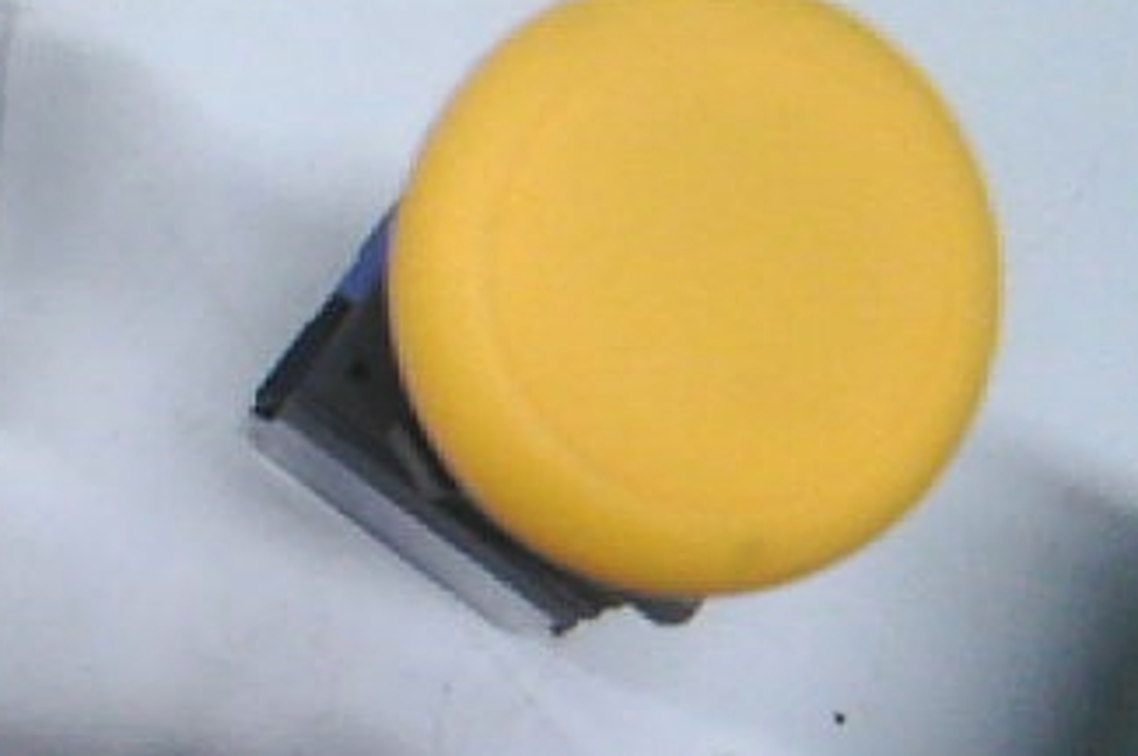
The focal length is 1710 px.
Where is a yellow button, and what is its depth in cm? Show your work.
Location: (698, 243)
Opposite edges: (409, 379), (983, 187)
Apparent size = sqrt((983 - 409)**2 + (379 - 187)**2) = 605 px
Real size ~ 3.8 cm
Distance = focal length * real size / apparent size = 1710 * 3.8 / 605 = 10.7 cm
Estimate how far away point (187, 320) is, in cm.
17.4
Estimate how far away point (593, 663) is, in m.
0.179
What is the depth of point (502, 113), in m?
0.103
